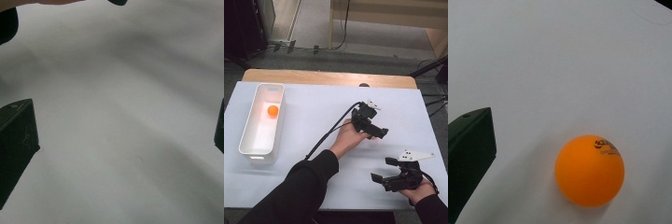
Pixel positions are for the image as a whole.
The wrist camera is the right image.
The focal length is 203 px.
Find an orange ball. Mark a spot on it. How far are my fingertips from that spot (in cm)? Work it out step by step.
Where the fingertips would meet: pixel (591, 115), depth ≈ 11.2 cm
Orange ball: pixel (590, 170), depth ≈ 10.4 cm
Ahead = object depth - fingertip depth = 10.4 - 11.2 = -0.8 cm
Right of the fingertips ≈ -0.1 cm
Down from the fingertips ≈ 2.8 cm
Distance = sqrt(ahead^2 + right^2 + down^2) = sqrt((-0.8)^2 + (-0.1)^2 + 2.8^2) = 2.9 cm
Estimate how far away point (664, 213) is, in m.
0.133
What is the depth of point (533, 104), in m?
0.155
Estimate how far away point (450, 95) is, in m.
0.147
